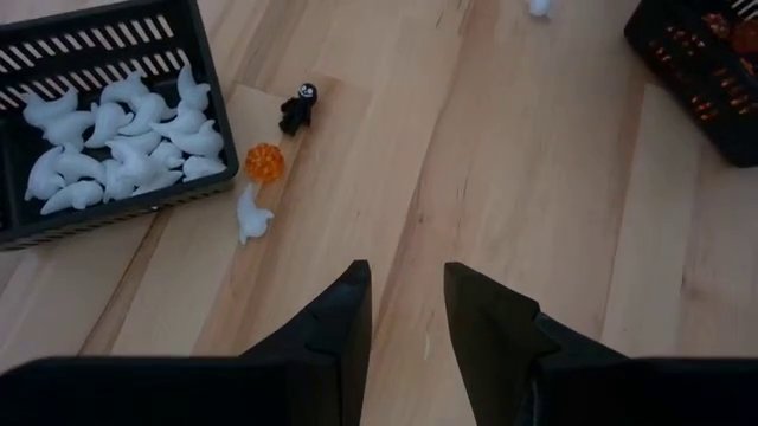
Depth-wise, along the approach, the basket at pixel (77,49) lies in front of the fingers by 13.5 cm.
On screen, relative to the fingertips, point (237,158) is higher.
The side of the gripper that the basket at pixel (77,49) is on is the left.
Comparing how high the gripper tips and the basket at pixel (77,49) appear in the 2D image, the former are lower.
